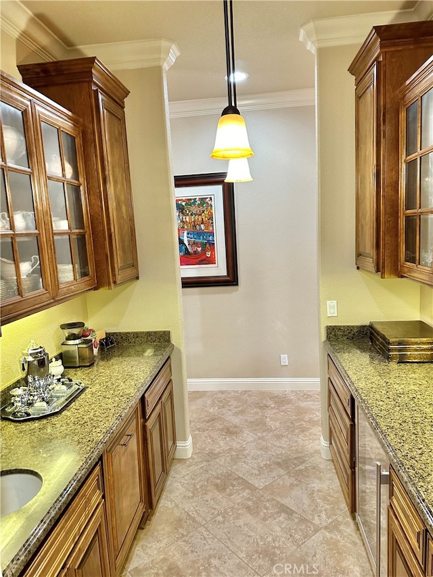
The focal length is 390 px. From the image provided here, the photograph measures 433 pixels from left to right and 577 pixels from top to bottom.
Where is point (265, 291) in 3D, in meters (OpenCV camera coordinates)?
(0.48, 0.03, 3.84)

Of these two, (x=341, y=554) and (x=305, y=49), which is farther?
(x=305, y=49)

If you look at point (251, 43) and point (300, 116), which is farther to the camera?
point (300, 116)

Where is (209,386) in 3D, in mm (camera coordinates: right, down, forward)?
(-74, 1015, 4059)

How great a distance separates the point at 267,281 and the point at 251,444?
1.51 metres

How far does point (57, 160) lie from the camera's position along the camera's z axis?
6.14 ft

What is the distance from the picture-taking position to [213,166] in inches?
147

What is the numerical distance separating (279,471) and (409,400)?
1310 mm

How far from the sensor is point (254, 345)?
12.9ft

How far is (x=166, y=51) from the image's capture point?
2.49 metres

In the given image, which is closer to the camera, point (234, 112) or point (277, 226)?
point (234, 112)

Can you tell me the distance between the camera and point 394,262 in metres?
2.03

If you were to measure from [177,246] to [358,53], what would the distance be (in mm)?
1556

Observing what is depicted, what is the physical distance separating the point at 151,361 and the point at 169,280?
616 mm

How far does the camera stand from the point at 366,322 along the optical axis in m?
2.60

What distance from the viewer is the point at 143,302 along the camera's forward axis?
2.76 m

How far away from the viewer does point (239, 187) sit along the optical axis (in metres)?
3.72

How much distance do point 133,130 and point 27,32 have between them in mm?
760

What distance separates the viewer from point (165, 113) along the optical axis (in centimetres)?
259

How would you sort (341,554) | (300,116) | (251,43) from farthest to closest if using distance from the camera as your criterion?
(300,116) > (251,43) > (341,554)

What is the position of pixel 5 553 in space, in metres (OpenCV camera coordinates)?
(-0.52, 0.66, 0.97)

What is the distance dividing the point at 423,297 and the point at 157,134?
2013 millimetres

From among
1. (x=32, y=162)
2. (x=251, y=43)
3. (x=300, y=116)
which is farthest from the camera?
(x=300, y=116)
